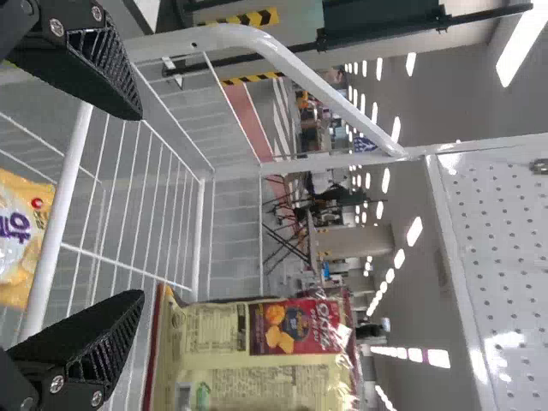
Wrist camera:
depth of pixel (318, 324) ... 0.403 m.
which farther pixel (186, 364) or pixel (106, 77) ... Pixel (186, 364).
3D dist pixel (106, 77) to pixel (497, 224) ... 0.466 m.
